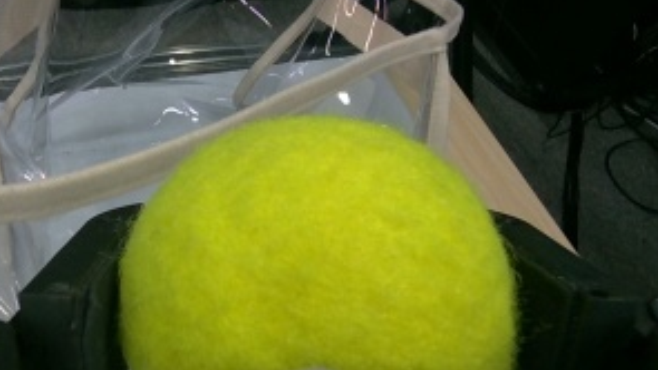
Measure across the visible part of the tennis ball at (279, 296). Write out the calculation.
Real size ≈ 5.8 cm
Edges: (121, 296), (511, 296)
Size in the image = 511 − 121 = 390 px
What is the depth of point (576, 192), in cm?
132.5
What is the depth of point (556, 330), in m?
0.072
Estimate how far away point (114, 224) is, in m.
0.091
